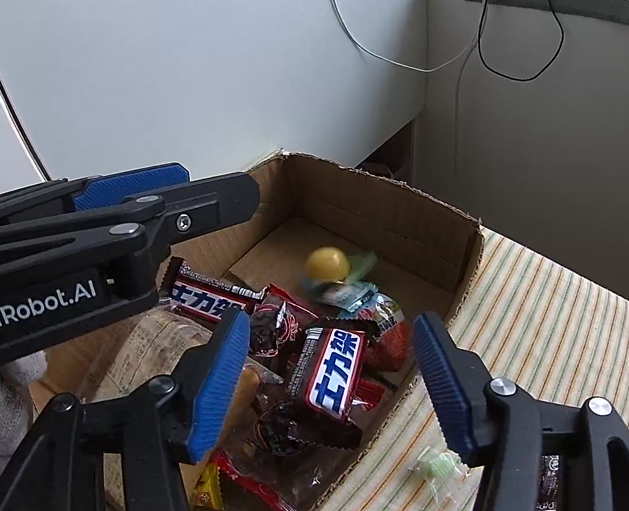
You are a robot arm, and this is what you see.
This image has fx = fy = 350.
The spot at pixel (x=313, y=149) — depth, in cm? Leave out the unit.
44.7
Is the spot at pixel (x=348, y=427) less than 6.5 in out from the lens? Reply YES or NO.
YES.
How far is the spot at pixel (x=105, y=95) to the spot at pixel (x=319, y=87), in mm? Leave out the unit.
262
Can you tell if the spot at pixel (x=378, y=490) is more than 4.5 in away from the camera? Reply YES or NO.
YES.
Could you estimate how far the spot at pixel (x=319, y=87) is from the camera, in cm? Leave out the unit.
39.8
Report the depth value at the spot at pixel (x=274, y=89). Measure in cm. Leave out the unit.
34.9
